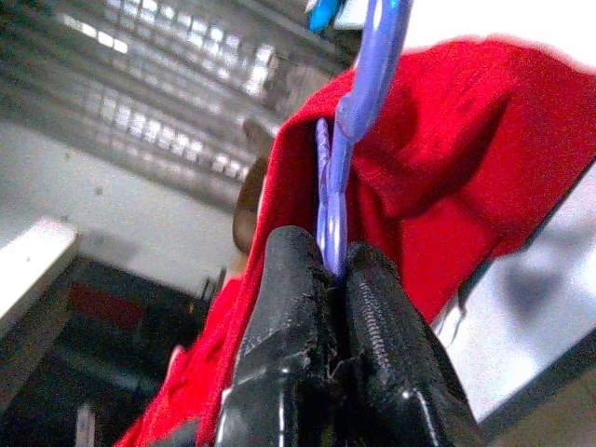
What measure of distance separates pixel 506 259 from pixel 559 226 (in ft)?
0.119

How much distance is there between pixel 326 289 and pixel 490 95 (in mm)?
142

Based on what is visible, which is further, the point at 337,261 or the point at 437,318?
the point at 437,318

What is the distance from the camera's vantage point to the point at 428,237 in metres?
0.218

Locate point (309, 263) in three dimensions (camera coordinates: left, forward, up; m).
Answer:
(-0.002, 0.074, -0.008)

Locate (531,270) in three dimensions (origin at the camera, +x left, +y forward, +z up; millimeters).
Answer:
(-124, 196, -25)

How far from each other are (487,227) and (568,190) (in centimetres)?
4.0

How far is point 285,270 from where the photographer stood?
0.071 meters

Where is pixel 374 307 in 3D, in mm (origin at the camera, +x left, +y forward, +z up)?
(-14, 65, -15)

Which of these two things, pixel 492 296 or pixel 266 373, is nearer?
pixel 266 373

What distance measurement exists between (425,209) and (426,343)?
0.160m

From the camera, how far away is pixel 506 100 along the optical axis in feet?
0.535

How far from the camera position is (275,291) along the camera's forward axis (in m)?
0.067

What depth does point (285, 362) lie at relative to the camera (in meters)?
0.054

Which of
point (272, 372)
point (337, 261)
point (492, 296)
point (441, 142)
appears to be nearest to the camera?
point (272, 372)

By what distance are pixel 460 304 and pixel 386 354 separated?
0.205 meters

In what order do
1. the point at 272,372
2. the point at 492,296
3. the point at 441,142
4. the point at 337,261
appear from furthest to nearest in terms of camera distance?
the point at 492,296, the point at 441,142, the point at 337,261, the point at 272,372

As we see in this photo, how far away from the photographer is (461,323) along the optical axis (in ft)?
0.764

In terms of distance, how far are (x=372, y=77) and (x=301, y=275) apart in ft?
0.120

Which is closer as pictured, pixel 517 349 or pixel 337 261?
pixel 337 261

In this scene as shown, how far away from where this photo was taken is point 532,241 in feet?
0.651

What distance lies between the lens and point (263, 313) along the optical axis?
0.064m

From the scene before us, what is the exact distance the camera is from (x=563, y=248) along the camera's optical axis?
18.1 cm
